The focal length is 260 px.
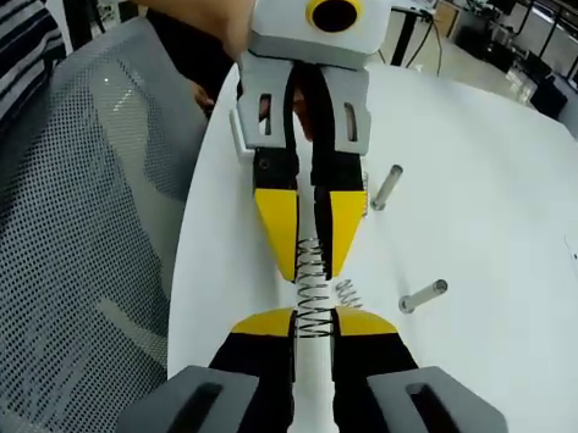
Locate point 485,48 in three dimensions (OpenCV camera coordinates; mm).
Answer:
(3363, -2846, 2744)

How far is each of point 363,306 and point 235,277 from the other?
111 millimetres

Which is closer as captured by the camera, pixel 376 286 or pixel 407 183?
pixel 376 286

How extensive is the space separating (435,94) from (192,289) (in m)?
0.54

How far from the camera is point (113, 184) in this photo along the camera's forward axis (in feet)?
0.62

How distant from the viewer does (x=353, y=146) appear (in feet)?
0.46

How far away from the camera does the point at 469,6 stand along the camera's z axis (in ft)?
8.12

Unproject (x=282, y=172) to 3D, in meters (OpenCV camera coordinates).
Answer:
(-0.003, -0.022, 0.128)

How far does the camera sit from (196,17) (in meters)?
0.16

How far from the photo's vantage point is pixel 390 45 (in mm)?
2284

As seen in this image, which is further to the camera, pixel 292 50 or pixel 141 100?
pixel 141 100

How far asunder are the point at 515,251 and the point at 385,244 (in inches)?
7.77

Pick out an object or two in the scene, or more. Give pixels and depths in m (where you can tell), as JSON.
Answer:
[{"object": "grey mesh chair", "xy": [64, 227]}, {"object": "pin", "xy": [423, 297], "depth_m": 0.172}]

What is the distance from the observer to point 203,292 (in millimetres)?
204

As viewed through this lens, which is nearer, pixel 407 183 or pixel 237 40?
pixel 237 40

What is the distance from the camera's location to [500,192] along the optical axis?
291 millimetres

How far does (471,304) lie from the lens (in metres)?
0.20

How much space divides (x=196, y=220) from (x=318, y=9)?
206 mm
